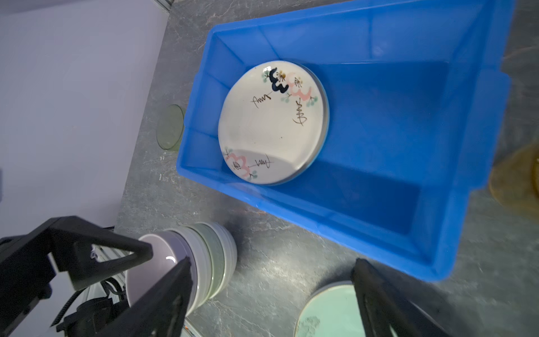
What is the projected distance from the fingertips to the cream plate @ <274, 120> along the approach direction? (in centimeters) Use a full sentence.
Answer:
The fingertips would come level with the cream plate @ <274, 120> after a forward move of 26.6 cm.
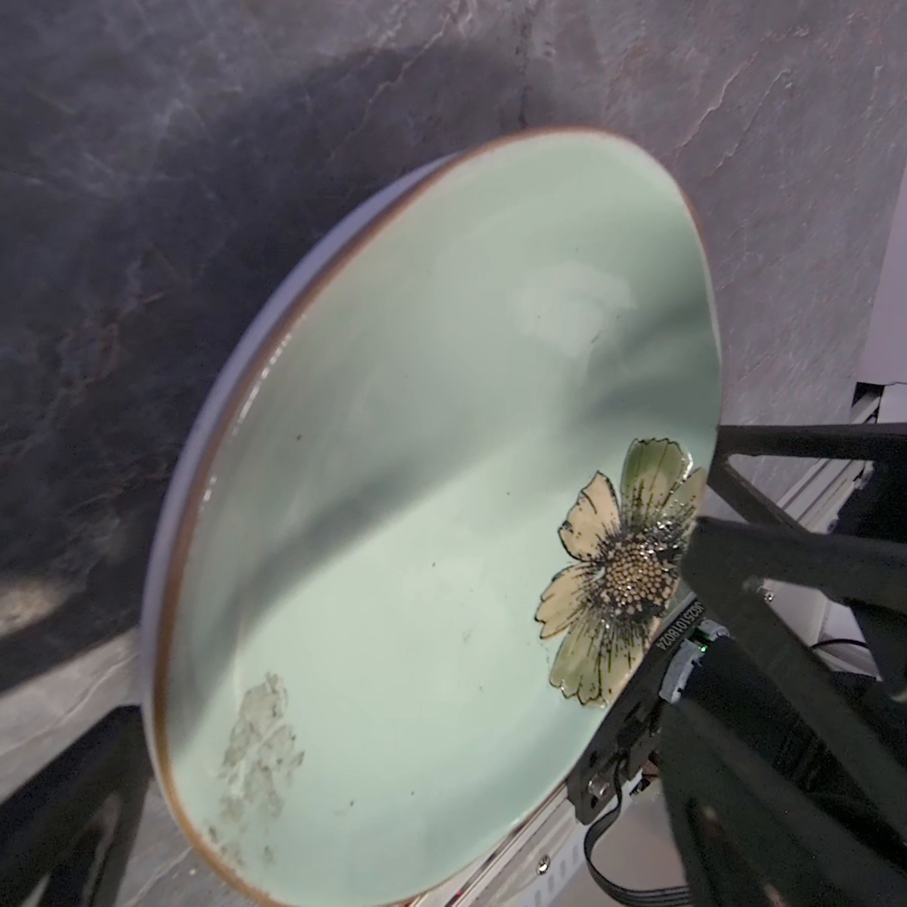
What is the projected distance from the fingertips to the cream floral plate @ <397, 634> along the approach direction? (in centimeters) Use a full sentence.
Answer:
The fingertips would come level with the cream floral plate @ <397, 634> after a forward move of 4.5 cm.
